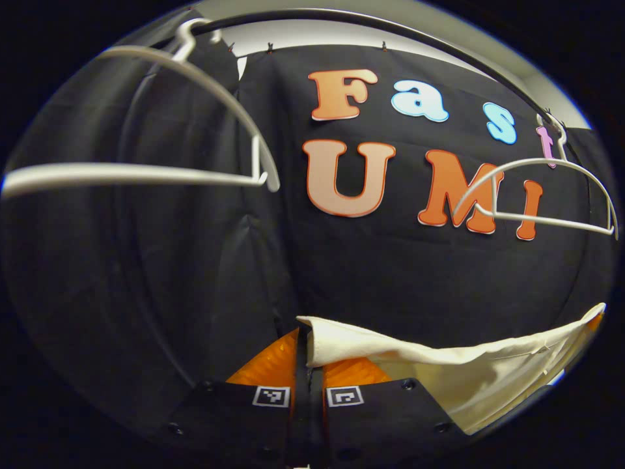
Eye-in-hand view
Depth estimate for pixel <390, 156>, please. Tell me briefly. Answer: The camera sees pixel <390, 156> at a depth of 0.617 m.
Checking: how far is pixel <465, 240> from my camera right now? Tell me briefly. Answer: The depth of pixel <465, 240> is 0.667 m.
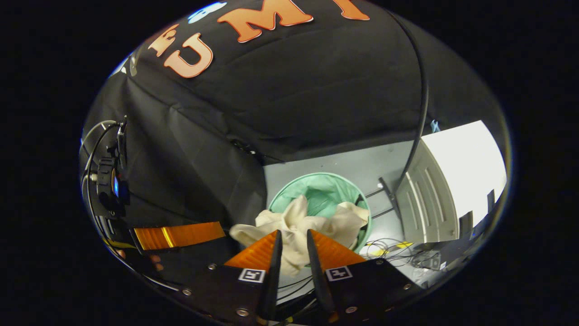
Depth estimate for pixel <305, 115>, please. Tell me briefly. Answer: The camera sees pixel <305, 115> at a depth of 0.836 m.
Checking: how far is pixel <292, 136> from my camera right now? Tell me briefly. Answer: The depth of pixel <292, 136> is 1.007 m.
